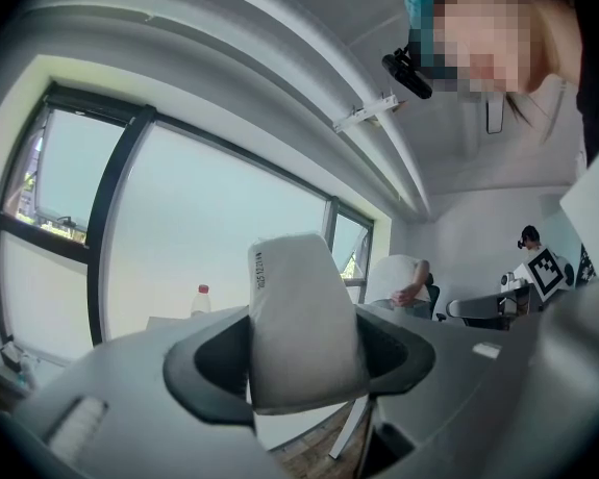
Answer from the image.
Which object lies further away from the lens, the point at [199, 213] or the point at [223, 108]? the point at [199, 213]
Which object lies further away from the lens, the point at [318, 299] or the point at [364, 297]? the point at [364, 297]
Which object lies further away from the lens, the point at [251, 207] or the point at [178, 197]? the point at [251, 207]
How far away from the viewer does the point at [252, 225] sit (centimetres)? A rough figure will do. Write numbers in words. one hundred thirteen centimetres
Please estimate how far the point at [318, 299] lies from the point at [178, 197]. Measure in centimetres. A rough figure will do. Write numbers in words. one hundred seven centimetres
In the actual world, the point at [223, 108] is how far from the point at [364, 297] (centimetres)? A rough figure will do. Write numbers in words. two hundred forty centimetres
